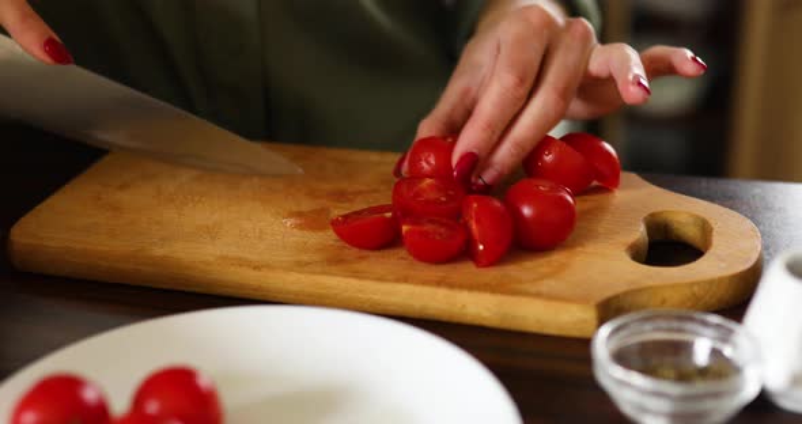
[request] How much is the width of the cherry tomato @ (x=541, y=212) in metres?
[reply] About 0.031 m
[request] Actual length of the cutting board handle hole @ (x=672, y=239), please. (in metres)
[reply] About 0.037 m
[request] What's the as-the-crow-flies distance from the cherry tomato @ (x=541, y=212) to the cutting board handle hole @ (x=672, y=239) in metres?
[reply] About 0.081 m
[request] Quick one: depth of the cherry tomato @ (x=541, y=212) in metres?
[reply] About 0.607 m
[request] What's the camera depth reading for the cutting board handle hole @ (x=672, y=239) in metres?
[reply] About 0.657 m
